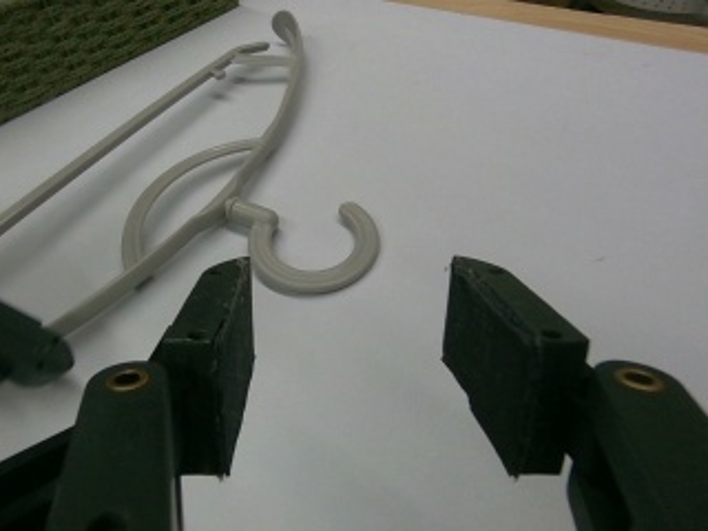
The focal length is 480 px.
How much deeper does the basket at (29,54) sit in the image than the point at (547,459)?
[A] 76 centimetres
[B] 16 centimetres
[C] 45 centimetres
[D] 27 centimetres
D

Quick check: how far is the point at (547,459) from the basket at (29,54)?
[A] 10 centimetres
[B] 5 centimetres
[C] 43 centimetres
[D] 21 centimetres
C

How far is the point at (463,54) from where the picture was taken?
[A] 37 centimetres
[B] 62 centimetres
A

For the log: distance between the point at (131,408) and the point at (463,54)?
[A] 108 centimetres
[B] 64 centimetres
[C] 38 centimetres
C

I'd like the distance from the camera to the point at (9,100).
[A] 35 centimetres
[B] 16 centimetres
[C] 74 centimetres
A

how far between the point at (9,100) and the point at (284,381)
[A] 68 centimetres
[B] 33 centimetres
B

